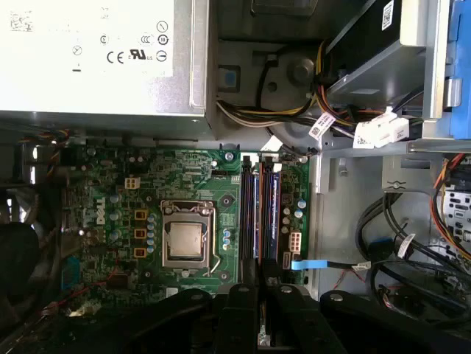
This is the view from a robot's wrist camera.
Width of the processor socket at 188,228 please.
1.9 inches
